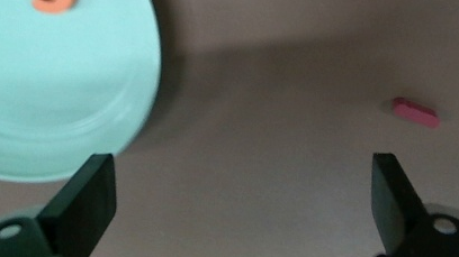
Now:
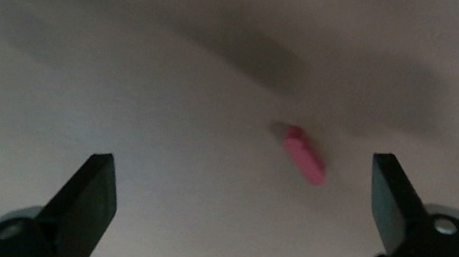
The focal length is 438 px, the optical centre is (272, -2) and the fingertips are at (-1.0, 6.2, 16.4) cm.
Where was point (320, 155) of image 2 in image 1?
[425, 106]
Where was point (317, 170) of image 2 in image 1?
[429, 115]
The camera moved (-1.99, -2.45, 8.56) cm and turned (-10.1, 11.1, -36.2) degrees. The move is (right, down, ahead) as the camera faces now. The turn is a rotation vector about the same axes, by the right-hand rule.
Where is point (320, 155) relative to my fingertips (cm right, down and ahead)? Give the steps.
In image 1: (425, 106)
Lens distortion: small
With the camera's turn undone = (425, 106) rotated by (10.1, -11.1, 36.2) degrees = (273, 68)
Disparity in y = 68 - 155 = -87 px
Pixels from centre = 68 - (-2) = 70 px
Depth = (focal length × move down - pixels from centre × move ahead) / disparity = (438 × (-2.45) - 70 × 8.56) / (-87) = (-1073.1 - 599.2) / (-87) = -1672.3 / (-87) = 19.2 cm
Right of the camera = (x - centre x) × depth / focal length = (320 - 272) × 19.2 / 438 = 2.1 cm
Down from the camera = (y - centre y) × depth / focal length = (155 - (-2)) × 19.2 / 438 = 6.9 cm
From the fingertips = (right, down, depth) - fingertips = (2.1, 6.9, 19.2) - (-1.0, 6.2, 16.4) = (3.1, 0.7, 2.8) cm
Would closing now pinch that exact spot? no
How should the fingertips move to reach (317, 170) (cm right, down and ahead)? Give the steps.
In image 1: (429, 115)
Lens distortion: small
With the camera's turn undone = (429, 115) rotated by (10.1, -11.1, 36.2) degrees = (271, 77)
Disparity in y = 77 - 170 = -93 px
Pixels from centre = 77 - (-2) = 79 px
Depth = (focal length × move down - pixels from centre × move ahead) / disparity = (438 × (-2.45) - 79 × 8.56) / (-93) = (-1073.1 - 676.24) / (-93) = -1749.34 / (-93) = 18.8 cm
Right of the camera = (x - centre x) × depth / focal length = (317 - 272) × 18.8 / 438 = 1.9 cm
Down from the camera = (y - centre y) × depth / focal length = (170 - (-2)) × 18.8 / 438 = 7.4 cm
From the fingertips = (right, down, depth) - fingertips = (1.9, 7.4, 18.8) - (-1.0, 6.2, 16.4) = (2.9, 1.2, 2.4) cm
Would closing now pinch that exact spot? no
